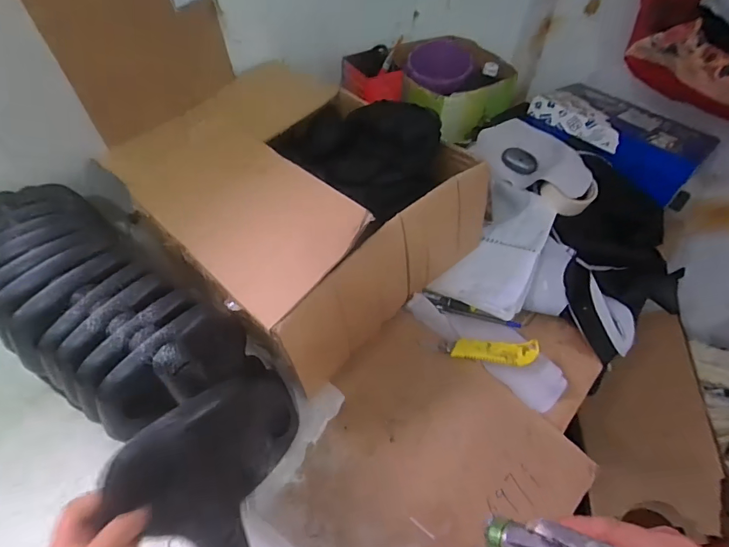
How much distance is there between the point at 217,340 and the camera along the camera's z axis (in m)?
0.501

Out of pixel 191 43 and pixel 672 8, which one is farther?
pixel 672 8

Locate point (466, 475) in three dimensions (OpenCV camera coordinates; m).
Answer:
(0.137, 0.270, 0.577)

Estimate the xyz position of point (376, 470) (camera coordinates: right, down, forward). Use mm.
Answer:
(15, 263, 577)

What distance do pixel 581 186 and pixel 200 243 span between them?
73.1 cm

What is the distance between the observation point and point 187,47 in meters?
0.714

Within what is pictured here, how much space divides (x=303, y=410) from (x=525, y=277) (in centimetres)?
43.9

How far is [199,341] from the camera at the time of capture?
0.472m

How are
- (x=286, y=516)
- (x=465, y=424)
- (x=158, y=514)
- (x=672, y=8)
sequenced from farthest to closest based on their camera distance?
(x=672, y=8) → (x=465, y=424) → (x=286, y=516) → (x=158, y=514)

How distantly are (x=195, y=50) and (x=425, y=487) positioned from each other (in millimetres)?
771

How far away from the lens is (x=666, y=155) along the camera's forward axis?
93.7 centimetres

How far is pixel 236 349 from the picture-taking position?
529 mm

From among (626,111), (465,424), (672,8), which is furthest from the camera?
(626,111)

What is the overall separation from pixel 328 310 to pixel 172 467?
259 mm

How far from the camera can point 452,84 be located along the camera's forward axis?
40.18 inches

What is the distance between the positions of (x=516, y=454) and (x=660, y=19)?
0.904 metres

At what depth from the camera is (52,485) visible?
0.576 m

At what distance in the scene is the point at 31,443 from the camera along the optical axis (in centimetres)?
60.9

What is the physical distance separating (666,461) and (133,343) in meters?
1.012

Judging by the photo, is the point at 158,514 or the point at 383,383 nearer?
the point at 158,514

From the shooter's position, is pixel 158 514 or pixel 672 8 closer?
pixel 158 514

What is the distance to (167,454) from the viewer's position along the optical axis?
38.5 cm

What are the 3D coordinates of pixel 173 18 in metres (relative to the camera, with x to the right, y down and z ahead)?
(-0.305, -0.407, 0.688)
